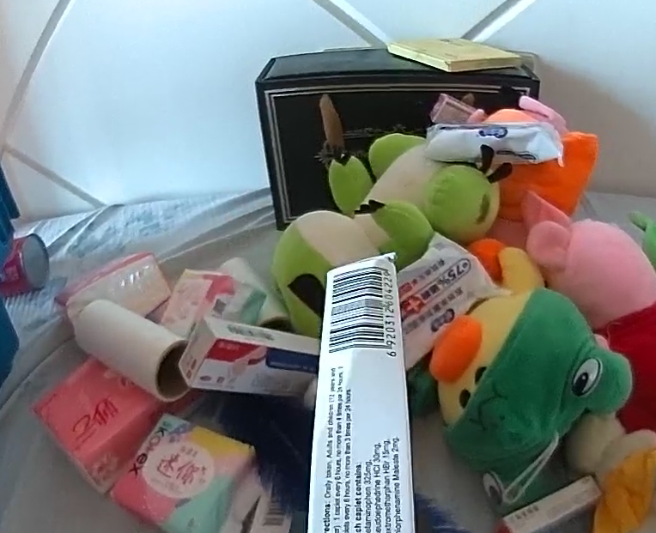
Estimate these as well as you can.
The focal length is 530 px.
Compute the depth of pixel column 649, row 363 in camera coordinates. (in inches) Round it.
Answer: about 12 in
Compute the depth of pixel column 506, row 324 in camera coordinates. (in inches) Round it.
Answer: about 12 in
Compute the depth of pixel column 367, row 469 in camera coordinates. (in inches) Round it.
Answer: about 4 in
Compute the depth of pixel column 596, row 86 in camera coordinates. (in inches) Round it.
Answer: about 24 in
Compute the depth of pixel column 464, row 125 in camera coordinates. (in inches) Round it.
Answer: about 16 in
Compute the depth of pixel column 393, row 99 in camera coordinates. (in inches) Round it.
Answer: about 20 in
